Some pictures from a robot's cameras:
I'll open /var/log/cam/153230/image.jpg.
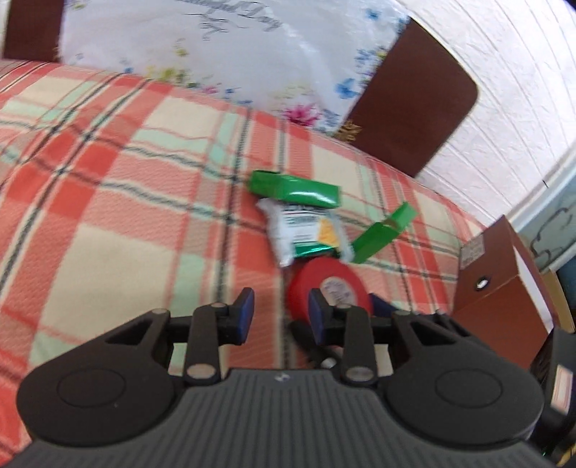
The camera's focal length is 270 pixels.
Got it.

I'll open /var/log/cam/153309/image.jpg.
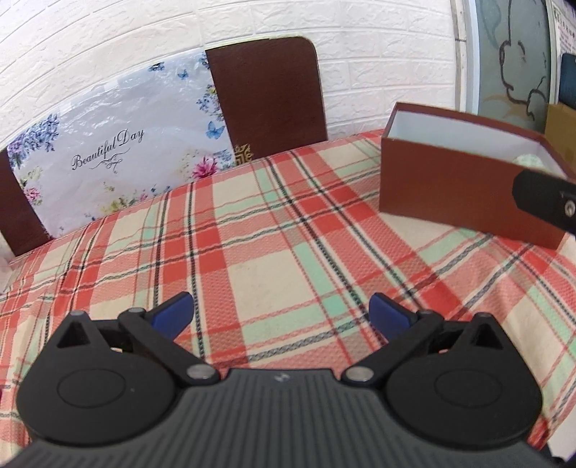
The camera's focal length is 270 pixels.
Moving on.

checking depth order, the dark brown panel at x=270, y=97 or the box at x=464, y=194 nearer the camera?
The box is nearer the lens.
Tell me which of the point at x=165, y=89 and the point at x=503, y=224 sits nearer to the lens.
Should be the point at x=503, y=224.
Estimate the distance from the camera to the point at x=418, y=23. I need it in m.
It's 0.446 meters away.
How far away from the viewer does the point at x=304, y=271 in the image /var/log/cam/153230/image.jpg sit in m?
Roughly 0.189 meters.
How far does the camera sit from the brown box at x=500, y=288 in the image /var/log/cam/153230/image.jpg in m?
0.219 meters or so.
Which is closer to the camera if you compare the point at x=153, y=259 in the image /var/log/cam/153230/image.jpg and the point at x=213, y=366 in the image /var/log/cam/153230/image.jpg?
I'd say the point at x=213, y=366 in the image /var/log/cam/153230/image.jpg.
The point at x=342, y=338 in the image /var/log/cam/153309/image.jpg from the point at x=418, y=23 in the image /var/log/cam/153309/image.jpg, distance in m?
Best guess: 0.720 meters.
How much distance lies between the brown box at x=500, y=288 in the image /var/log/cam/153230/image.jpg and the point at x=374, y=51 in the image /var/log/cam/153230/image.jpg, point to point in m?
0.342 meters or so.
